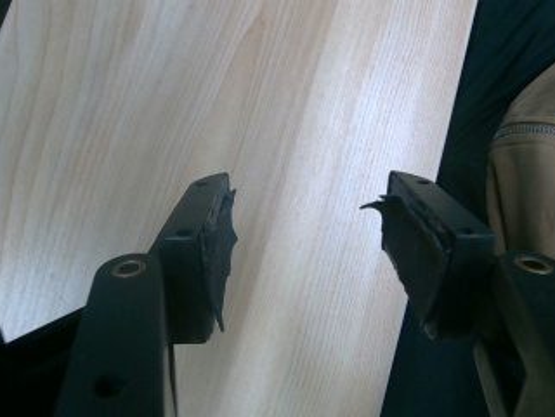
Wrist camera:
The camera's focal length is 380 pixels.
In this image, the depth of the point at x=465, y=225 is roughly eight centimetres.
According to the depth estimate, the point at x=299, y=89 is twenty-one centimetres from the camera.
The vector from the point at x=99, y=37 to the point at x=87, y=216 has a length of nine centimetres.
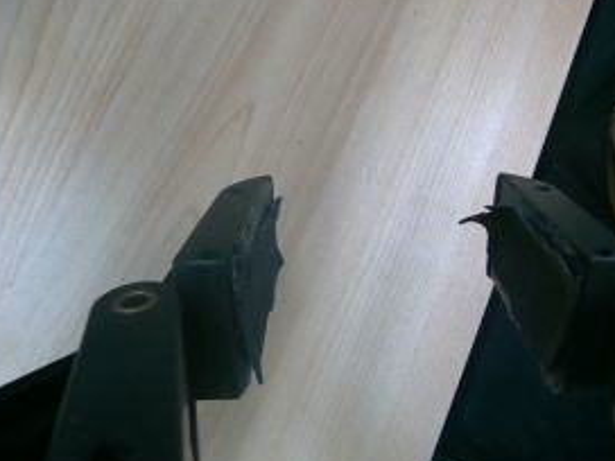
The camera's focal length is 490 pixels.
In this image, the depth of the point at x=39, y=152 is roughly twenty centimetres.
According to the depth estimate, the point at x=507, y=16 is twenty-two centimetres from the camera.
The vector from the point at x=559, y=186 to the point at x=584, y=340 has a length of twenty-seven centimetres.
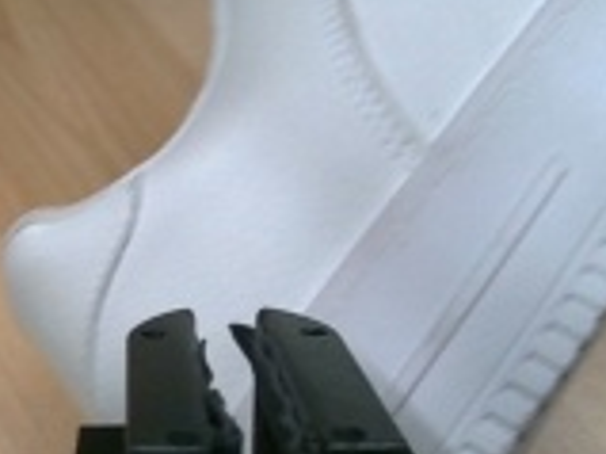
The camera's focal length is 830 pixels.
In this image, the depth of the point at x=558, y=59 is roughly fourteen centimetres.
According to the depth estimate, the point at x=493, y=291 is thirteen centimetres from the camera.
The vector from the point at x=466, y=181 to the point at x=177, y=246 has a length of five centimetres.
